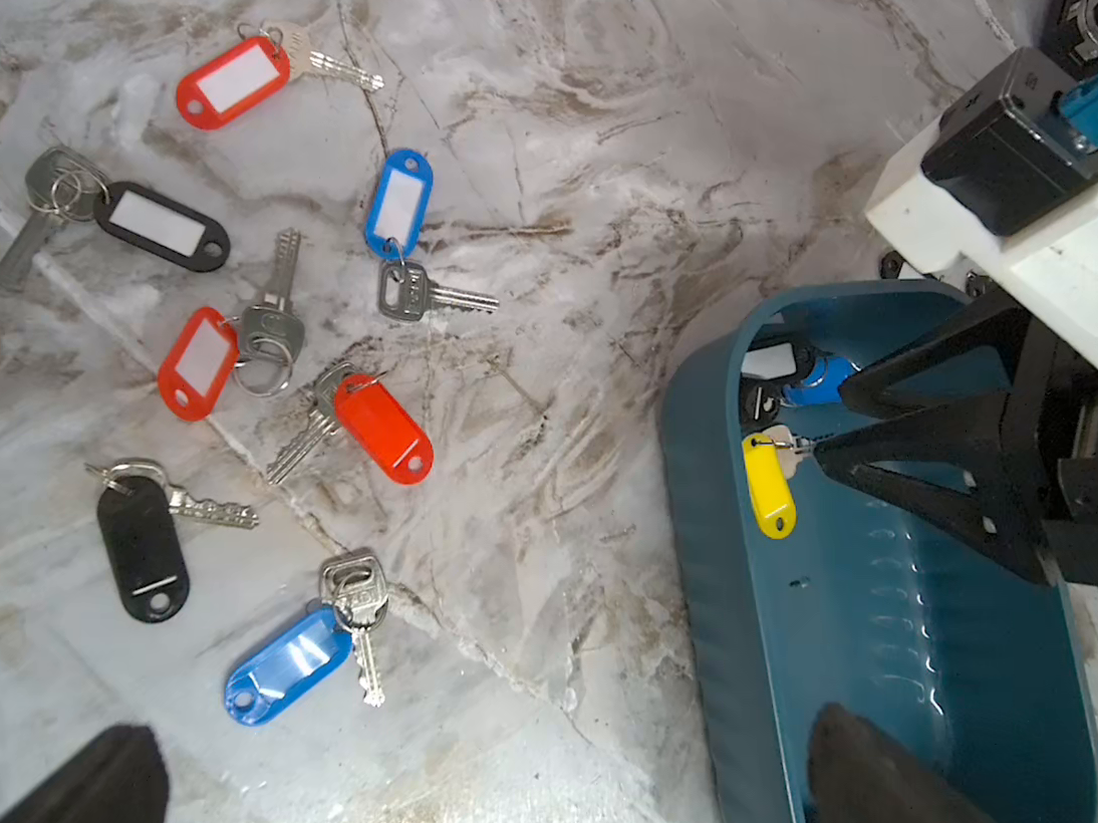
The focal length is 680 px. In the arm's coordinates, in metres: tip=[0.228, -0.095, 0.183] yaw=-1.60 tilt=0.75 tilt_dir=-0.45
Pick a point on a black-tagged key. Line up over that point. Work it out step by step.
Black-tagged key: pixel (133, 504)
Going straight down, the gripper lands at: (327, 608)
Gap right in the image: about -0.068 m
Gap up in the image: about 0.036 m
Image right, in the arm's axes = (cos(yaw), sin(yaw)) = (cos(-1.60), sin(-1.60)) = (-0.029, -1.000)
Image up, in the arm's axes = (-sin(yaw), cos(yaw)) = (1.000, -0.029)
Move = gap right * image right + gap up * image up = -0.068 * (-0.029, -1.000) + 0.036 * (1.000, -0.029) = (0.038, 0.067) m
Target = tip + move = (0.228, -0.095) + (0.038, 0.067) = (0.266, -0.028) m
Length of the move = sqrt(0.038^2 + 0.067^2) = 0.077 m
Lined up before moving (within 0.02 m)? 0.077 >= 0.02, so no
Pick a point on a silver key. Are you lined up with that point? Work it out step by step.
Silver key: pixel (67, 182)
Going straight down, the gripper lands at: (327, 608)
Gap right in the image: about -0.099 m
Gap up in the image: about 0.144 m
Image right, in the arm's axes = (cos(yaw), sin(yaw)) = (cos(-1.60), sin(-1.60)) = (-0.029, -1.000)
Image up, in the arm's axes = (-sin(yaw), cos(yaw)) = (1.000, -0.029)
Move = gap right * image right + gap up * image up = -0.099 * (-0.029, -1.000) + 0.144 * (1.000, -0.029) = (0.147, 0.095) m
Target = tip + move = (0.228, -0.095) + (0.147, 0.095) = (0.375, 0.000) m
Length of the move = sqrt(0.147^2 + 0.095^2) = 0.175 m
Lined up (within 0.02 m)? 0.175 >= 0.02, so no
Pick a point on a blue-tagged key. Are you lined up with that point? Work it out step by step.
Blue-tagged key: pixel (394, 219)
Going straight down, the gripper lands at: (327, 608)
Gap right in the image: about 0.021 m
Gap up in the image: about 0.146 m
Image right, in the arm's axes = (cos(yaw), sin(yaw)) = (cos(-1.60), sin(-1.60)) = (-0.029, -1.000)
Image up, in the arm's axes = (-sin(yaw), cos(yaw)) = (1.000, -0.029)
Move = gap right * image right + gap up * image up = 0.021 * (-0.029, -1.000) + 0.146 * (1.000, -0.029) = (0.145, -0.025) m
Target = tip + move = (0.228, -0.095) + (0.145, -0.025) = (0.373, -0.120) m
Length of the move = sqrt(0.145^2 + (-0.025)^2) = 0.147 m
Lined up (within 0.02 m)? 0.147 >= 0.02, so no
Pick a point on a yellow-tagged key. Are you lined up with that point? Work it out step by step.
Yellow-tagged key: pixel (776, 508)
Going straight down, the gripper lands at: (327, 608)
Gap right in the image: about 0.208 m
Gap up in the image: about 0.034 m
Image right, in the arm's axes = (cos(yaw), sin(yaw)) = (cos(-1.60), sin(-1.60)) = (-0.029, -1.000)
Image up, in the arm's axes = (-sin(yaw), cos(yaw)) = (1.000, -0.029)
Move = gap right * image right + gap up * image up = 0.208 * (-0.029, -1.000) + 0.034 * (1.000, -0.029) = (0.028, -0.209) m
Target = tip + move = (0.228, -0.095) + (0.028, -0.209) = (0.256, -0.304) m
Length of the move = sqrt(0.028^2 + (-0.209)^2) = 0.211 m
Lined up (within 0.02 m)? 0.211 >= 0.02, so no
